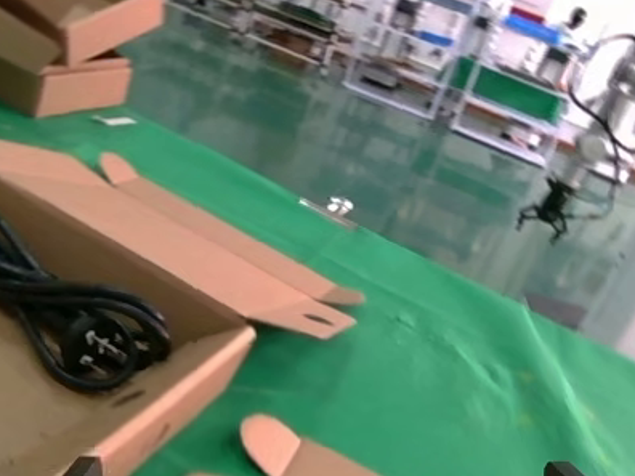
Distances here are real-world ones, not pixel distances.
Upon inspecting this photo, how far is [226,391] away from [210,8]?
4.905 meters

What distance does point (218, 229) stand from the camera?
1.994ft

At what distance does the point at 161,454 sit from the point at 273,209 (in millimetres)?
402

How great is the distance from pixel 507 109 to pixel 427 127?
55.9 centimetres

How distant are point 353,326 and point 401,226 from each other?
6.882 feet

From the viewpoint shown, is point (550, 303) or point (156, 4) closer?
point (156, 4)

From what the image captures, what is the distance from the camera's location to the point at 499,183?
375.8 cm

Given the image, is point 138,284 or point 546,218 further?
point 546,218

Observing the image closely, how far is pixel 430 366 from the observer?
1.725ft

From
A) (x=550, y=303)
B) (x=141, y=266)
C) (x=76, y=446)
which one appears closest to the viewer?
(x=76, y=446)

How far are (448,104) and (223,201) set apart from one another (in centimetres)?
407.8

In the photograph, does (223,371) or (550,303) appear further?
(550,303)

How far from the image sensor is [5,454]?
30.2 cm

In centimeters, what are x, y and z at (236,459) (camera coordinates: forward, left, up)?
(35.4, 4.5, -12.4)

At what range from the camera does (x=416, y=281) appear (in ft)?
2.194

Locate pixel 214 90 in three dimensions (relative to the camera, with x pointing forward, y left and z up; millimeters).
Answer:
(3523, 586, 836)

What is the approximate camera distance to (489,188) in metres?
3.626

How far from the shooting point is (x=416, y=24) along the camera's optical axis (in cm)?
460.7

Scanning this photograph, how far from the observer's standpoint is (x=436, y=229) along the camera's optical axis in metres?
2.743

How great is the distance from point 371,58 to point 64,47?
4.243 metres

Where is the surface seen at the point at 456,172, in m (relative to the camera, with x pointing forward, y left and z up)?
(3.665, -0.805, 0.384)

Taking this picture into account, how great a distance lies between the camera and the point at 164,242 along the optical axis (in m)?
0.484

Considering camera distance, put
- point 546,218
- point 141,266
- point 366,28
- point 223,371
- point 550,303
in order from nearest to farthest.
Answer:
point 223,371
point 141,266
point 546,218
point 550,303
point 366,28
